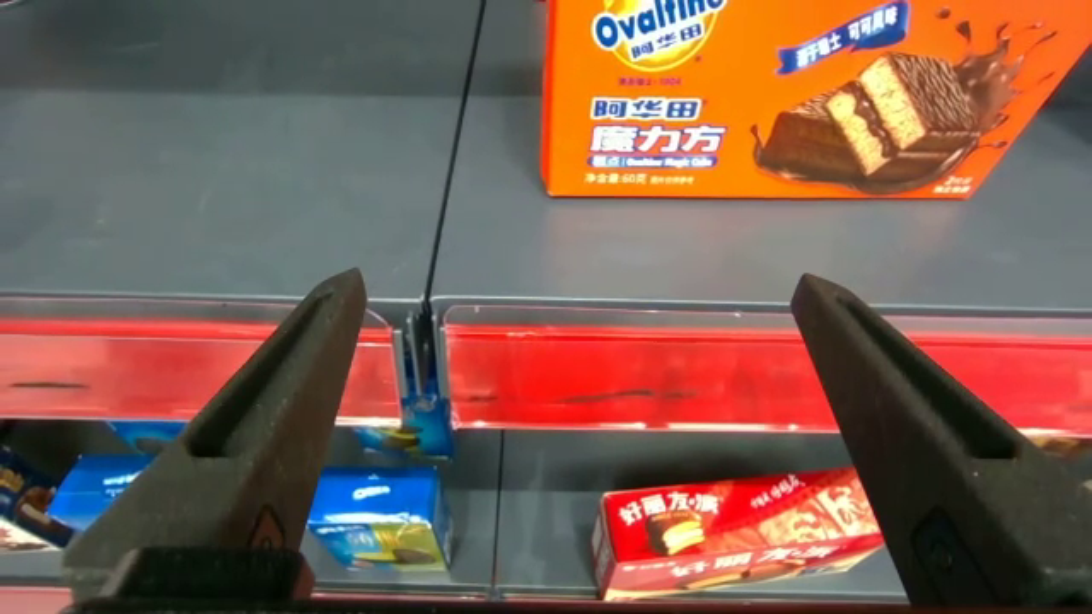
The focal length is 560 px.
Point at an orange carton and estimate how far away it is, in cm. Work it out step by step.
Pixel: (768, 99)
Opposite edges: (545, 98), (1045, 98)
Size in pixels = 1045 - 545 = 500 px
True size ~ 18.7 cm
Distance = focal length * true size / size in pixels = 560 * 18.7 / 500 = 20.9 cm
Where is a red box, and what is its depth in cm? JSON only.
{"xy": [737, 531], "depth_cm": 46.3}
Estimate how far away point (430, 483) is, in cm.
46.8
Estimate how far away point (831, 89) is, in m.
0.20
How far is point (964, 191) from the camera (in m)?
0.24
